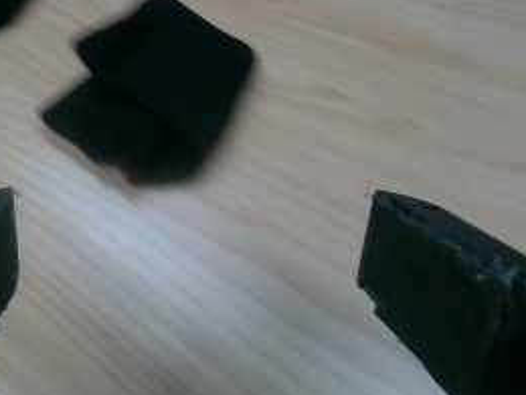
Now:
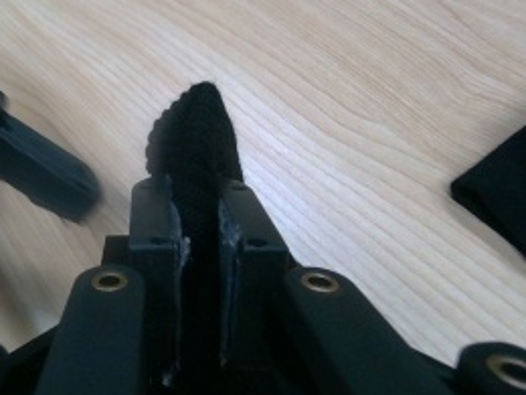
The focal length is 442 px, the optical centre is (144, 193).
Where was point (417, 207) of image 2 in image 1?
[21, 140]
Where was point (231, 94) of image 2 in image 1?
out of view
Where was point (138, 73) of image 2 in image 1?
out of view
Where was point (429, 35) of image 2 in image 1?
[63, 15]
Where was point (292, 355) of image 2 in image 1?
on the gripper
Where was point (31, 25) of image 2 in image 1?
out of view
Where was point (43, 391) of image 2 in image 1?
on the gripper
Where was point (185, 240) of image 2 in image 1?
moved
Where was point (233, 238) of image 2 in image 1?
on the gripper
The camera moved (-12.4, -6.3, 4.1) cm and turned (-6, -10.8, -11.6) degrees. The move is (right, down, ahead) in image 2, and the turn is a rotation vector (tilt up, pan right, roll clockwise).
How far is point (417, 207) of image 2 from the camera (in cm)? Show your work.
In image 1: (21, 140)
Lens distortion: small
Without the rotation = (21, 140) rotated by (6, 10.8, 11.6) degrees = (123, 80)
Disparity in x = 123 − 417 = -294 px
Pixels from centre = 123 − 144 = -21 px
Depth = (focal length × move right − pixels from centre × move ahead) ÷ disparity = (442 × (-12.4) − (-21) × 4.1) ÷ (-294) = (-5480.8 − (-86.1)) ÷ (-294) = -5394.7 ÷ (-294) = 18.3 cm
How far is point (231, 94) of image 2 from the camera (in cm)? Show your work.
In image 1: out of view, so can't triangulate
Depth ≈ 22.2 cm
